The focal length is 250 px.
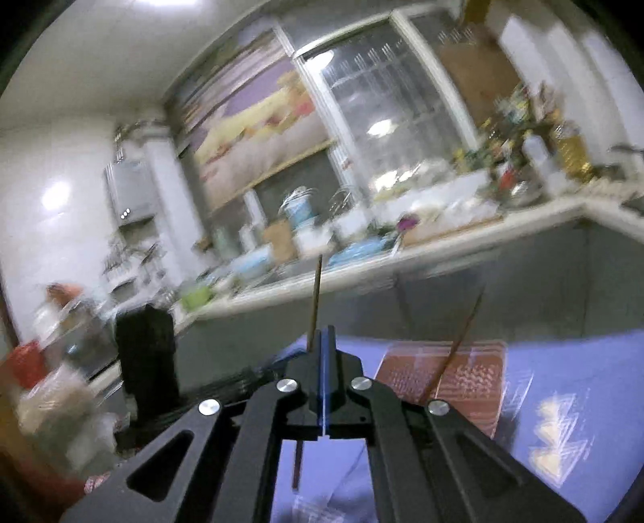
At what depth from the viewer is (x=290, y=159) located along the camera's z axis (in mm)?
1356

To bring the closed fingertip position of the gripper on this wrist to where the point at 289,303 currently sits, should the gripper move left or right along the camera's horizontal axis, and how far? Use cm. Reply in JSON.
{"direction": "left", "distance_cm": 13.7}

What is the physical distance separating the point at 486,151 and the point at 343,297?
1.01 meters

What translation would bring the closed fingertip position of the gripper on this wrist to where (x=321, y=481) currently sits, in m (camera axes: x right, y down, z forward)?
(-0.004, 0.248, 0.125)

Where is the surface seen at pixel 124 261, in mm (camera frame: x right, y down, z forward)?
(-1383, -99, 1309)

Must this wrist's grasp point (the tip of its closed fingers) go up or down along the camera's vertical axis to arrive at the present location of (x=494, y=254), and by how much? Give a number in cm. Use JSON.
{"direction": "up", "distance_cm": 10.2}

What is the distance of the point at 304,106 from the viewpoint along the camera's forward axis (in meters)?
1.21

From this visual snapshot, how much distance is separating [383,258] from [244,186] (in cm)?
117.0

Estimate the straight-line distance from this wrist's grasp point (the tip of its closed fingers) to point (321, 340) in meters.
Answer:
0.03

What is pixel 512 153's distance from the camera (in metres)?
0.74

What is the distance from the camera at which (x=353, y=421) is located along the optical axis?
0.07 metres

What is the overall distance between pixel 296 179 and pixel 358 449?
56.16 inches

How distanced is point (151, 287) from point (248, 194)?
0.98m

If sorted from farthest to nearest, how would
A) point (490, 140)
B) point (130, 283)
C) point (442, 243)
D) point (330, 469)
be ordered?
point (130, 283)
point (490, 140)
point (442, 243)
point (330, 469)

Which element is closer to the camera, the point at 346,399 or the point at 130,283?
the point at 346,399

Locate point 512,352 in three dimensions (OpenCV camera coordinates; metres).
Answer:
(0.325, 0.133, 0.319)

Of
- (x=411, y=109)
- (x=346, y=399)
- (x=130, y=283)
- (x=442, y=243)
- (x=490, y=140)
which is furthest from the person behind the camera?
(x=130, y=283)

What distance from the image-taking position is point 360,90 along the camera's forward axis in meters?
1.20

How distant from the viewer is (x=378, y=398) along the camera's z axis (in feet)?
0.23

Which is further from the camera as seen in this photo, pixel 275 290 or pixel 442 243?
pixel 275 290

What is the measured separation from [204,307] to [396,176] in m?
1.32

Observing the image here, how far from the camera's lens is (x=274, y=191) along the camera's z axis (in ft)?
4.94

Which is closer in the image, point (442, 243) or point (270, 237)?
point (442, 243)

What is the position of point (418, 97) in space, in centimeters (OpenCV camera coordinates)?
(55.8, -105.1, 110.5)

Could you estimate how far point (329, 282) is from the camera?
0.86 metres

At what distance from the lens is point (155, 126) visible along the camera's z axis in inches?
58.46

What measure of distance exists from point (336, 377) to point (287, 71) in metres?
1.71
